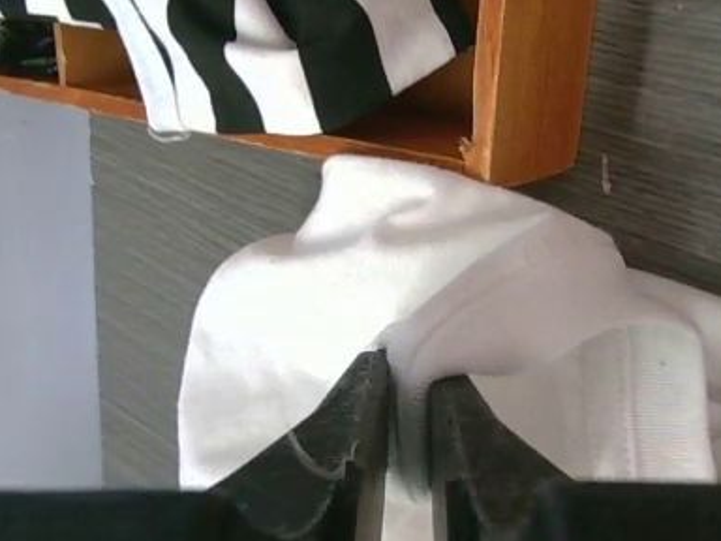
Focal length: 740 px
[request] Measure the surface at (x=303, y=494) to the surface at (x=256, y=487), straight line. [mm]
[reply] ~6 millimetres.
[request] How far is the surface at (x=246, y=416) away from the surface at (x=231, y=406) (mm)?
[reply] ~5 millimetres.
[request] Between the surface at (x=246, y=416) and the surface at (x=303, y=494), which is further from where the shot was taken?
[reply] The surface at (x=246, y=416).
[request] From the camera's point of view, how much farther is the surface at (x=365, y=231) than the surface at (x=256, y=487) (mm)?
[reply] ~80 millimetres.
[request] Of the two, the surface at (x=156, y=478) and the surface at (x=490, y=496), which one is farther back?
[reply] The surface at (x=156, y=478).
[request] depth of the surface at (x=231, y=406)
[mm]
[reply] ~186 millimetres.
